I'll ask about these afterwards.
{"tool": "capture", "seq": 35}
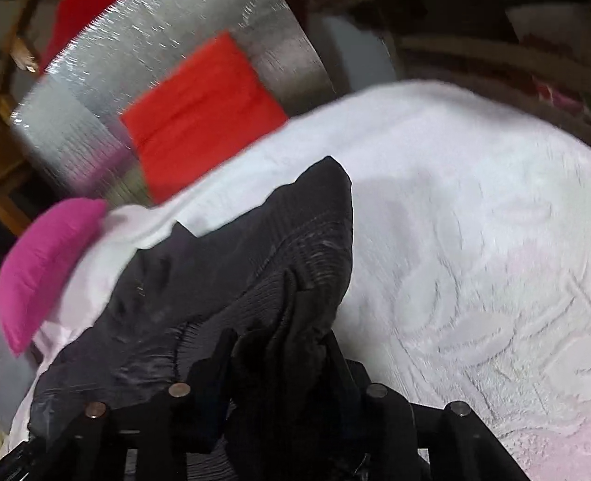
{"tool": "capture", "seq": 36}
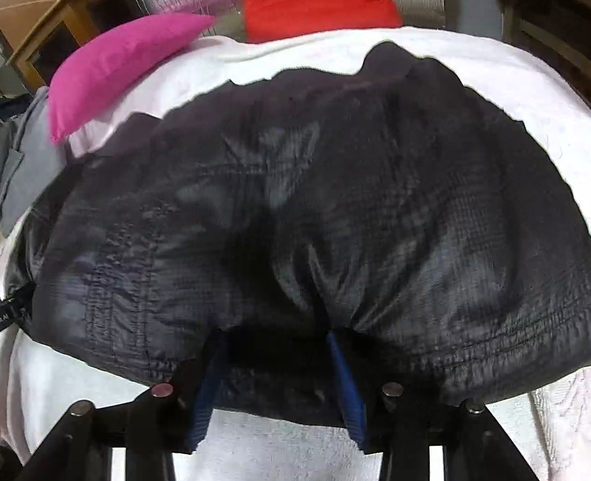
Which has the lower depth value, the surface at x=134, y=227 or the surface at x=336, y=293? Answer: the surface at x=336, y=293
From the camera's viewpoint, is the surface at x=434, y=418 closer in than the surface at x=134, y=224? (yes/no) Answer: yes
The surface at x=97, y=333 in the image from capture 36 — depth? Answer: 126 mm
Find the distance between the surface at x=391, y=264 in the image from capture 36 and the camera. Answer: 104 mm
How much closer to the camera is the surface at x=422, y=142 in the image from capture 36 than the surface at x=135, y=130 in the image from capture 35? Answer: 564 mm
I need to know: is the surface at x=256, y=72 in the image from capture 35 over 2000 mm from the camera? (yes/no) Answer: no
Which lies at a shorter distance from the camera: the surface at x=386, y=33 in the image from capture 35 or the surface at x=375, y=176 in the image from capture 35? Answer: the surface at x=375, y=176 in the image from capture 35
